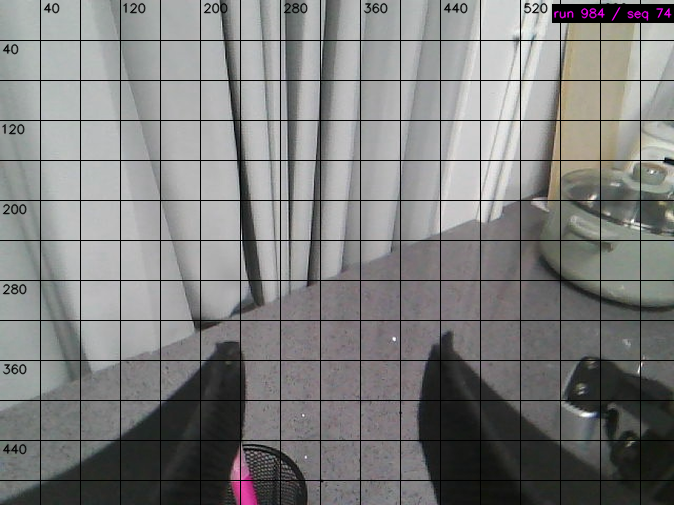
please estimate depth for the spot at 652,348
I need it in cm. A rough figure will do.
71 cm
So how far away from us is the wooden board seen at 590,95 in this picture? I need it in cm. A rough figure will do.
111 cm
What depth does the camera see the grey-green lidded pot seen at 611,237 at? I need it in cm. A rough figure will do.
74 cm
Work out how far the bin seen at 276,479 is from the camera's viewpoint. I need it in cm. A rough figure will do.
40 cm
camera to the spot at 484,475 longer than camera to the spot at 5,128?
No
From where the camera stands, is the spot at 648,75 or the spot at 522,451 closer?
The spot at 522,451
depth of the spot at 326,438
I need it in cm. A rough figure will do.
54 cm
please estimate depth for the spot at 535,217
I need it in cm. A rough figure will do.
107 cm
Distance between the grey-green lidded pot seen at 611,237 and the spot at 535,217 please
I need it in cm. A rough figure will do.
33 cm
